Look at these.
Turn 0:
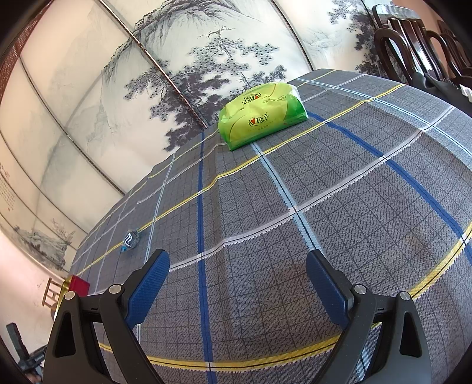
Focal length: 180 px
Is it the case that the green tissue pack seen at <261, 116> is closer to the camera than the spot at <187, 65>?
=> Yep.
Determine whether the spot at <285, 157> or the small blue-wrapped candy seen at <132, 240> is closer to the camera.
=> spot at <285, 157>
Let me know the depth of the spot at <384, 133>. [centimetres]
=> 14.2
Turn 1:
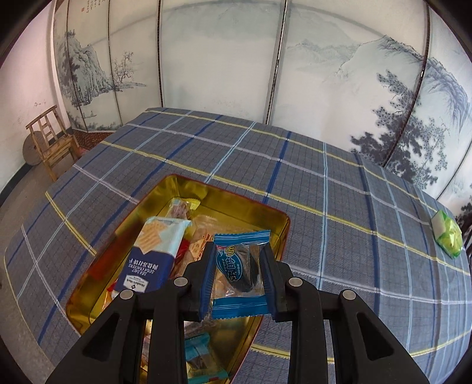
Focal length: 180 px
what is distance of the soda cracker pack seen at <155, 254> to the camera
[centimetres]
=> 17.6
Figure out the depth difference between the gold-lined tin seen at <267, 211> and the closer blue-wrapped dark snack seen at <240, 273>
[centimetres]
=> 11.6
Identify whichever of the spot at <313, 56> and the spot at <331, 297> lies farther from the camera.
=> spot at <313, 56>
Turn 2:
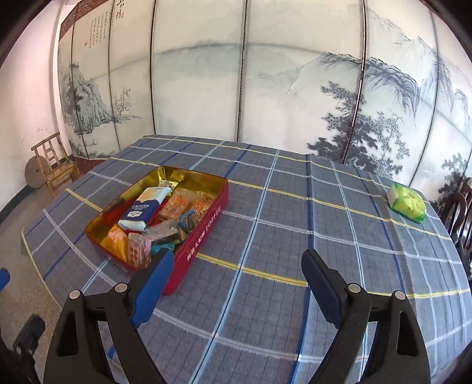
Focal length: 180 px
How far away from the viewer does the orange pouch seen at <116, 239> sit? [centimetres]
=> 22.9
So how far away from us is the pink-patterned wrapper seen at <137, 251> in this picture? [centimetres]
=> 21.4
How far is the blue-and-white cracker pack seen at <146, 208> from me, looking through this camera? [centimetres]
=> 29.0
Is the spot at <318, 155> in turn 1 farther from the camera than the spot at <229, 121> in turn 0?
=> Yep.
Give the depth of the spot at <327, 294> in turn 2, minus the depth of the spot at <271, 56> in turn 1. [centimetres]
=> -38.6
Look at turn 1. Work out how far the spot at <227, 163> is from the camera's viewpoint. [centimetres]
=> 34.9
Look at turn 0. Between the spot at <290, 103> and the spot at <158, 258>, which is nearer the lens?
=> spot at <158, 258>
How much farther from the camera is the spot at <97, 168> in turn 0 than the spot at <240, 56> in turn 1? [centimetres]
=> 14.6
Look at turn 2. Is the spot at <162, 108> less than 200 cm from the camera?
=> Yep.
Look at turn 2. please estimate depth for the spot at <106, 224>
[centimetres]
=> 26.8
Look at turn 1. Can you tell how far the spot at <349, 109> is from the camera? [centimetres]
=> 47.4
